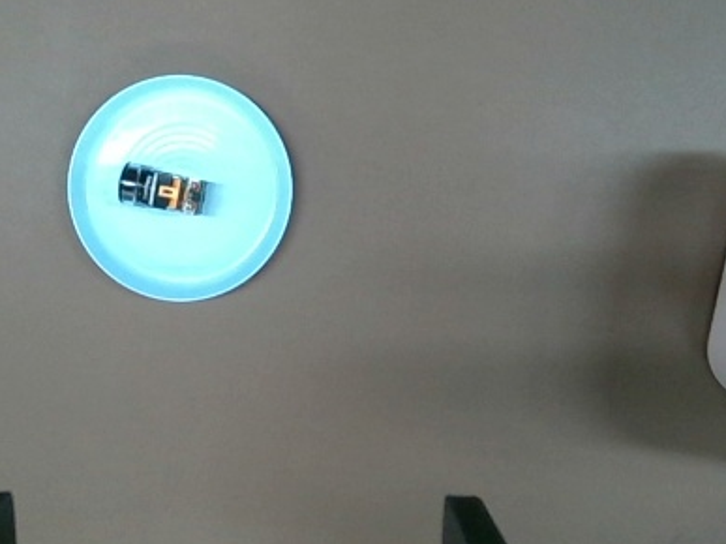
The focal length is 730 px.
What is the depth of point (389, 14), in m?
0.60
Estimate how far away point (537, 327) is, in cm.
62.0
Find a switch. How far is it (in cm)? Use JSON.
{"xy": [167, 192], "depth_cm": 59.2}
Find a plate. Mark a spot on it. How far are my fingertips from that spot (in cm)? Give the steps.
Where the fingertips would meet: pixel (228, 536), depth ≈ 16.4 cm
Plate: pixel (186, 257), depth ≈ 61.8 cm
Forward = object depth - fingertip depth = 61.8 - 16.4 = 45.4 cm
Right of the fingertips ≈ -6.4 cm
Down from the fingertips ≈ -6.5 cm
Total distance = √(forward² + right² + down²) = √(45.4² + (-6.4)² + (-6.5)²) = 46.3 cm
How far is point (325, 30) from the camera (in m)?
0.60
